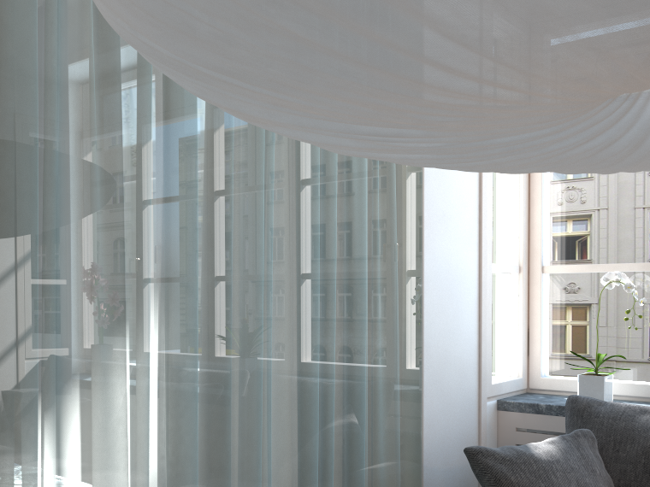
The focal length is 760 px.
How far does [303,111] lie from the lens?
947 millimetres

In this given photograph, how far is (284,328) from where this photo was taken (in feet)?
6.90

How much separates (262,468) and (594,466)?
1.16 meters

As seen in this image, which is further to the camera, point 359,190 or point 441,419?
point 441,419

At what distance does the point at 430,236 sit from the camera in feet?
9.14

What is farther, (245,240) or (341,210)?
(341,210)

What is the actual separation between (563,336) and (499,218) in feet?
93.5

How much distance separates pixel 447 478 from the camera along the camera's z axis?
283 cm

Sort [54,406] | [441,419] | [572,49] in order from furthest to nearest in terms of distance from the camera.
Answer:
[441,419], [54,406], [572,49]

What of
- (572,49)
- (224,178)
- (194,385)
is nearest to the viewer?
(572,49)

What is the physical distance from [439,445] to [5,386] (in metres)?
1.78

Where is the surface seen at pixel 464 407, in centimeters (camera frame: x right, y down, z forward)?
(55, 65, 296)

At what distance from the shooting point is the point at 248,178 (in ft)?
6.61

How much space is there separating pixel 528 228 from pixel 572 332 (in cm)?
6037

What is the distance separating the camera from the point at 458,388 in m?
2.92

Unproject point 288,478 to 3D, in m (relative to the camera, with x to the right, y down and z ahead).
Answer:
(-0.10, 0.66, 2.08)

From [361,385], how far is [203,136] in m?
0.97

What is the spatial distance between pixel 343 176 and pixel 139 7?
160 cm

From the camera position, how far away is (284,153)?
7.02 ft

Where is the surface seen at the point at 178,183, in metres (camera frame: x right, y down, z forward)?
(-0.35, -0.14, 1.82)

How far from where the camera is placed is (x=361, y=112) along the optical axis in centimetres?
89

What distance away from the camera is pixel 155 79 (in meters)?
1.78
